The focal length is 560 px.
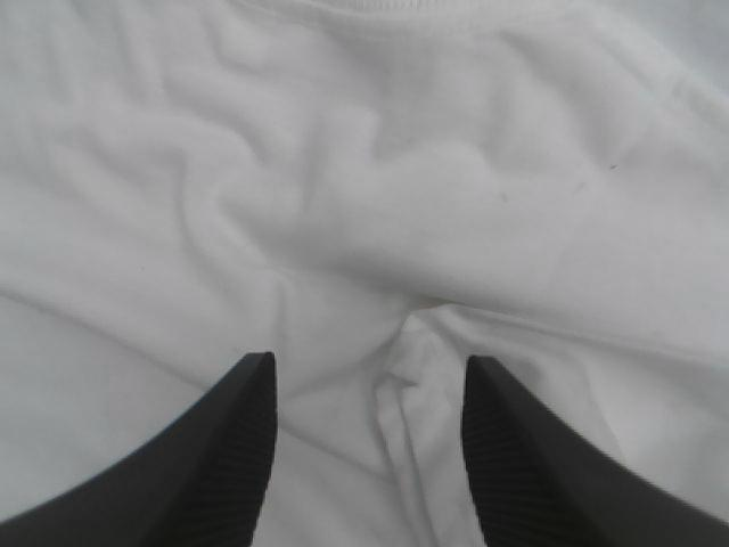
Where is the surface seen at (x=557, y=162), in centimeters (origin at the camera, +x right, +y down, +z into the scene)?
(5.2, -2.3, 15.1)

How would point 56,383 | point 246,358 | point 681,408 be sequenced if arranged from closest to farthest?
point 246,358 < point 681,408 < point 56,383

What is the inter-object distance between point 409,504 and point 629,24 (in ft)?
0.514

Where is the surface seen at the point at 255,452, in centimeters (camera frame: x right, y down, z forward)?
(-2.0, 3.8, 10.3)

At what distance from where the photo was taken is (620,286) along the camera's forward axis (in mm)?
153

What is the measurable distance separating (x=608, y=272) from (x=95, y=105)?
17.2cm

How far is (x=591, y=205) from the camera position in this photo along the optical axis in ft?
0.496

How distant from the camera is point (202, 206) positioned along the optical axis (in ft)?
0.619

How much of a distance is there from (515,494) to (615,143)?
0.322ft

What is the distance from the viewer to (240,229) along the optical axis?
0.186m

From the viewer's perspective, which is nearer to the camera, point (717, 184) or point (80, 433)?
point (717, 184)

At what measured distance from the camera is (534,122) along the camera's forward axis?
0.151 m

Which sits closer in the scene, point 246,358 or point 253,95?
point 246,358

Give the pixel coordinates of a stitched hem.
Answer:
[399, 10]

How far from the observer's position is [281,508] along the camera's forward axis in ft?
0.682

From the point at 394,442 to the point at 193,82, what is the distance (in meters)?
0.131

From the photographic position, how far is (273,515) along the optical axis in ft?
0.687

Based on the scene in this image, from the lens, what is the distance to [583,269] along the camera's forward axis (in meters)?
0.154
